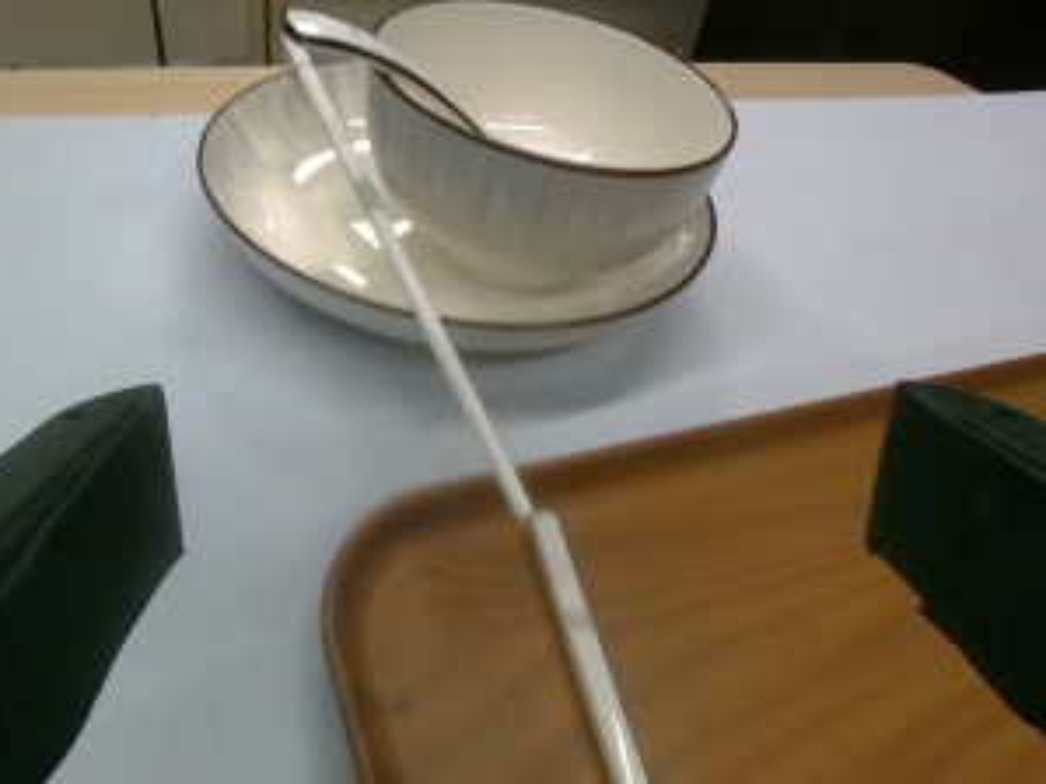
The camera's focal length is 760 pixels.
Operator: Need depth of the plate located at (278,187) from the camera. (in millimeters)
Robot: Its depth is about 282 millimeters.
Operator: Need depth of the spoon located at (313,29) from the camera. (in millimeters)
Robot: Its depth is about 194 millimeters.
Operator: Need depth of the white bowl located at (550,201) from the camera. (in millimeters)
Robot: Its depth is about 200 millimeters.
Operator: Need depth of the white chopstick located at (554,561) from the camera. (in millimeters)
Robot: Its depth is about 181 millimeters.
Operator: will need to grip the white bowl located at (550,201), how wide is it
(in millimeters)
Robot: It's about 100 millimeters across.
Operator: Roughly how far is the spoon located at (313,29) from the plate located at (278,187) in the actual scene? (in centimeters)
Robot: They're about 9.5 centimeters apart.
